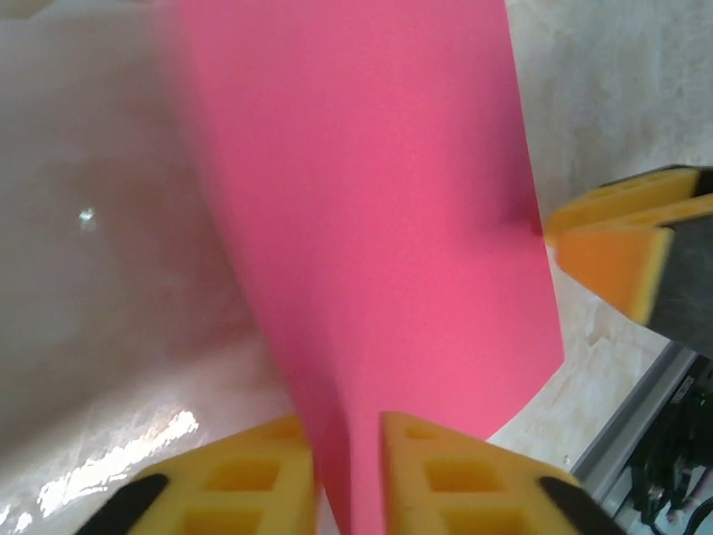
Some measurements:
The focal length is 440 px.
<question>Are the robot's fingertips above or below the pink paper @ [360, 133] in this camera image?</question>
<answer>below</answer>
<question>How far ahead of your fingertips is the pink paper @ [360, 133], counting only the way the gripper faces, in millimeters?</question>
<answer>80 millimeters</answer>
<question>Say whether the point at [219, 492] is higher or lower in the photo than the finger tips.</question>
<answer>lower</answer>
